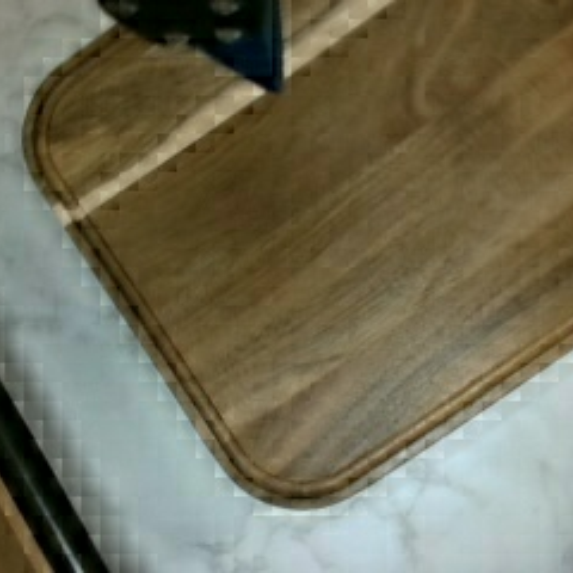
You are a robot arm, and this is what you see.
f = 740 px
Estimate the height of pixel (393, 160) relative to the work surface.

It's 0.02 meters up.

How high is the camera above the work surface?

The camera is at 0.43 meters.

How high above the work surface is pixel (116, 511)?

It's 0.00 meters up.

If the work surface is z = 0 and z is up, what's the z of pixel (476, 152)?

Its height is 0.02 meters.

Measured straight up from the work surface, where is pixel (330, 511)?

Its height is 0.00 meters.

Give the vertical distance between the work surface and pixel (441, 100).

It's 0.02 meters up.

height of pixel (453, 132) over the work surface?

It's 0.02 meters up.

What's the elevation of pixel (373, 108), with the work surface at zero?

It's 0.02 meters up.

